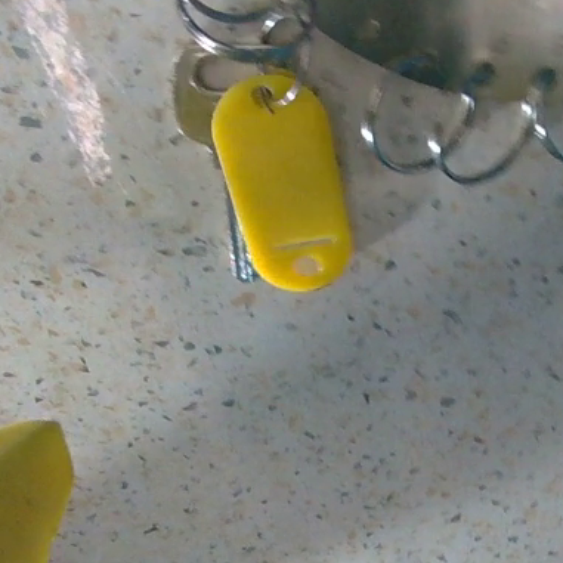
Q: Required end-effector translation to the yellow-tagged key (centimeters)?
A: Reaching the yellow-tagged key means the fingers travel 1.4 centimetres left, 3.0 centimetres up and 3.8 centimetres forward.
